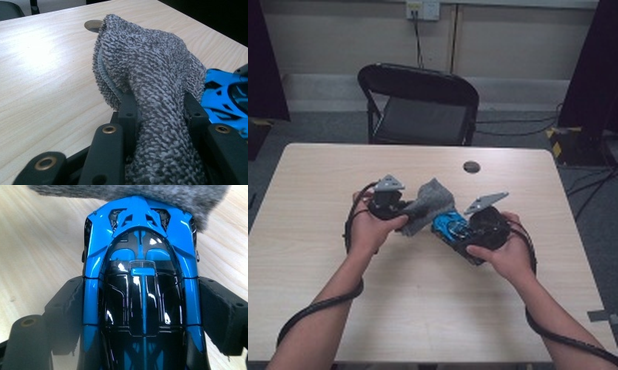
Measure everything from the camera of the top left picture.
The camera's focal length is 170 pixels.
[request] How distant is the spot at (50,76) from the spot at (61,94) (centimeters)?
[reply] Approximately 3.5cm.
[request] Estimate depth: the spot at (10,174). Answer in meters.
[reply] Approximately 0.151m.
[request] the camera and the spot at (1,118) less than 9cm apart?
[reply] No.
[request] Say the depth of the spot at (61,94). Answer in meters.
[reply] Approximately 0.212m.
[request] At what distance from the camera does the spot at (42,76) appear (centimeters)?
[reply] Approximately 22.7cm.
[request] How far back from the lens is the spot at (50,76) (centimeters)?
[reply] Approximately 22.9cm.
